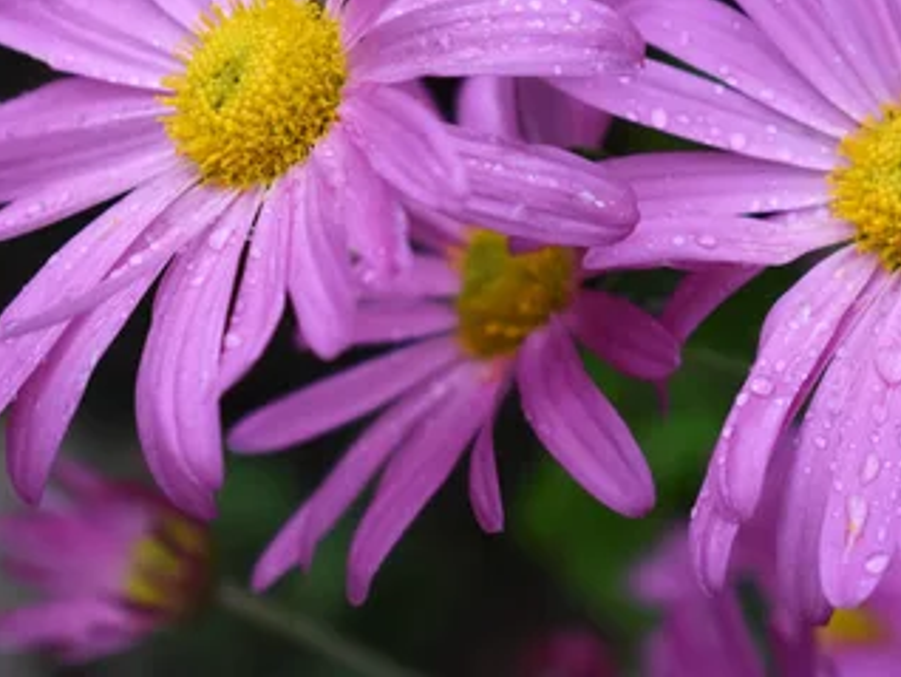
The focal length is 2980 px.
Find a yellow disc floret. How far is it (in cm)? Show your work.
Position in the image: (256, 89)
Edge pixels: (202, 179), (313, 1)
Apparent size = sqrt((313 - 202)^2 + (179 - 1)^2) = 210 px
Real size ≈ 1.7 cm
Depth = focal length * real size / apparent size = 2980 * 1.7 / 210 = 24.1 cm
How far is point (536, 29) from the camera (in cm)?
21.1
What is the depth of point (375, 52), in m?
0.224
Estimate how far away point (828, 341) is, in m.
0.215
